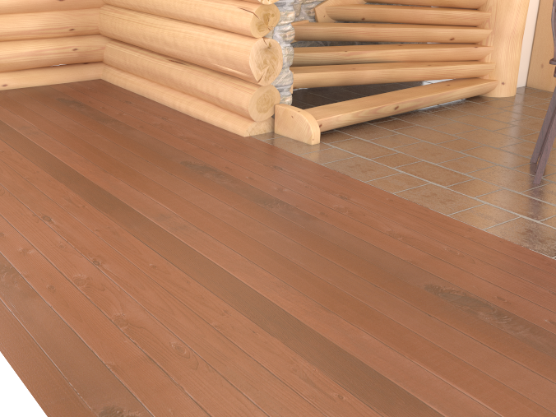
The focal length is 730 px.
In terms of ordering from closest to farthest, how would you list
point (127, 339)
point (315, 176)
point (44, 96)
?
point (127, 339), point (315, 176), point (44, 96)

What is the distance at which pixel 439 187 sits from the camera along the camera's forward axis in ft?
18.3

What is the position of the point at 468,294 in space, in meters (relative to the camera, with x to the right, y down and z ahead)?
(1.04, 0.47, 3.99)

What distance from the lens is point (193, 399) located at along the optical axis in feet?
9.97

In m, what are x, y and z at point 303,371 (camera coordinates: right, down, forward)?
(0.12, 0.73, 3.26)

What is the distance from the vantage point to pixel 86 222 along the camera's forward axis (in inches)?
188

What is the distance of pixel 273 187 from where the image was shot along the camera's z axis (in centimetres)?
550

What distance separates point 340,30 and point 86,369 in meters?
5.81

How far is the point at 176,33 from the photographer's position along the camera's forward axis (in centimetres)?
738

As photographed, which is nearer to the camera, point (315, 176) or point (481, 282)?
point (481, 282)

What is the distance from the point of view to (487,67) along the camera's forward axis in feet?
27.4

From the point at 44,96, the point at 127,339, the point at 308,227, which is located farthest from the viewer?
the point at 44,96

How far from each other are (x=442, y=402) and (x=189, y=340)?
3.93ft

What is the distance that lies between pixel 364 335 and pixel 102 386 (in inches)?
50.0

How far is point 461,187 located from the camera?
5.60 metres

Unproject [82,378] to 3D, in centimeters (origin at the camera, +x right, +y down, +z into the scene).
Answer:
(-85, 75, 315)

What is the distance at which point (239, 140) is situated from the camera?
6630 mm

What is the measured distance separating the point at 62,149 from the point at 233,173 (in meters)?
1.59

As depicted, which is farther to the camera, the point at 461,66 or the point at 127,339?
the point at 461,66

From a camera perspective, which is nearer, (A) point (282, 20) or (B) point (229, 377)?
(B) point (229, 377)

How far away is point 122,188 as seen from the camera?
5.38 metres

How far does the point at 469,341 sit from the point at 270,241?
1.49 meters

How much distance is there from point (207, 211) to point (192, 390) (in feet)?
6.72
